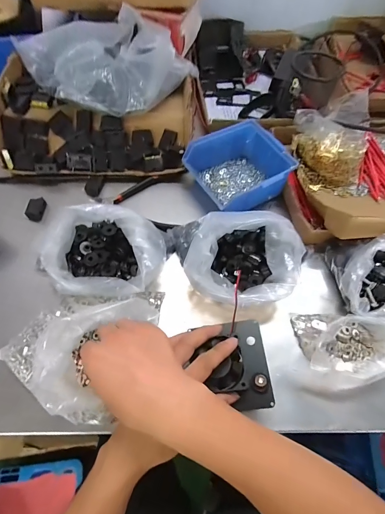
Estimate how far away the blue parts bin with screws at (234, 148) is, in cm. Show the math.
Endpoints: (211, 133), (267, 202)
Real span: about 14.1 cm
Apparent span = sqrt((267 - 211)^2 + (202 - 133)^2) = 89 px
Focal length: about 280 px
Distance = focal length * real span / apparent span = 280 * 14.1 / 89 = 44.4 cm
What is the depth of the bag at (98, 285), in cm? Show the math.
Endpoints: (39, 253), (166, 252)
Real span: about 16.2 cm
Apparent span = sqrt((166 - 39)^2 + (253 - 252)^2) = 127 px
Distance = focal length * real span / apparent span = 280 * 16.2 / 127 = 35.7 cm
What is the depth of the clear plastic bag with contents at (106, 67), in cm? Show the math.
Endpoints: (32, 79), (170, 32)
Real span: about 22.5 cm
Apparent span = sqrt((170 - 32)^2 + (79 - 32)^2) = 146 px
Distance = focal length * real span / apparent span = 280 * 22.5 / 146 = 43.2 cm
